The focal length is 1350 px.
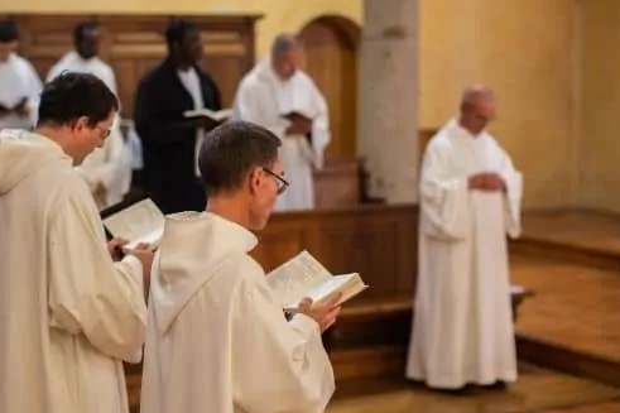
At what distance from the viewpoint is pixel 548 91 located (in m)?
15.2

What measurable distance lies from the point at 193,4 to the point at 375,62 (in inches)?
180

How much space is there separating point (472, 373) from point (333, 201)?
2730 millimetres

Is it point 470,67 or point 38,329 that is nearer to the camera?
point 38,329

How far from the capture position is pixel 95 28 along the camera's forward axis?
10.9 m

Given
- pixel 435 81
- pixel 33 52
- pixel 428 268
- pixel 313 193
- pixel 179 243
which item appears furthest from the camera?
pixel 435 81

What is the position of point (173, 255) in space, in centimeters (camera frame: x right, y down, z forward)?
(-33, 12, 325)

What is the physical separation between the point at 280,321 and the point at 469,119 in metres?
4.92

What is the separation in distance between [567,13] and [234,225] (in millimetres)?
12640

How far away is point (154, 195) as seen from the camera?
8096 mm

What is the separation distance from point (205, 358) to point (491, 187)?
489 cm

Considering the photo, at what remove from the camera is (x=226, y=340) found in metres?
3.15

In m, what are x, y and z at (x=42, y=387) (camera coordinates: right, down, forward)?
(-0.77, 0.52, 3.81)

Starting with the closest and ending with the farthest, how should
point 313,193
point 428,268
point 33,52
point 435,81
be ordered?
point 428,268 < point 313,193 < point 33,52 < point 435,81

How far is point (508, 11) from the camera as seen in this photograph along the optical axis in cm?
1495

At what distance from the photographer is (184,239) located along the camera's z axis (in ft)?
10.6

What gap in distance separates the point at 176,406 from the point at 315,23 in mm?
11076

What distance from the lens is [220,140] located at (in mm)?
3186

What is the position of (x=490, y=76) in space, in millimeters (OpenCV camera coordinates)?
(1976, -1426, 14876)

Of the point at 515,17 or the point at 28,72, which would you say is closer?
the point at 28,72

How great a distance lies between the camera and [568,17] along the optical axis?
15271 millimetres

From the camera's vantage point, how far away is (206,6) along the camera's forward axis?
1313cm
